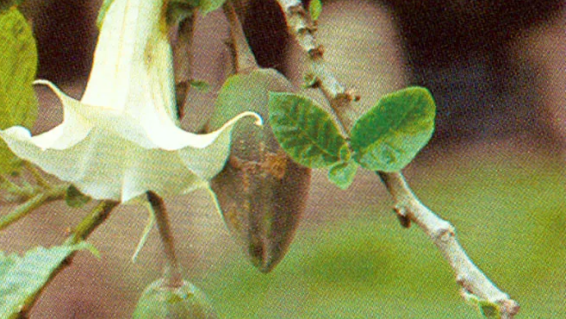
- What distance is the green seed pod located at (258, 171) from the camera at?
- 56.5 cm.
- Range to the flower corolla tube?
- 55.5 cm.
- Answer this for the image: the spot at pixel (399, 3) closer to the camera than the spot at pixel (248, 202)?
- No.
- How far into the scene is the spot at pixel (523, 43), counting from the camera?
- 73.7 cm.
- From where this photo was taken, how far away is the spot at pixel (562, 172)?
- 74.1 cm.
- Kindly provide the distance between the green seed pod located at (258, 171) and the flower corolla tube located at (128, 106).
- 6.1 cm.
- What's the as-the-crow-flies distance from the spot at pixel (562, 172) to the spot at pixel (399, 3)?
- 13.0 cm.
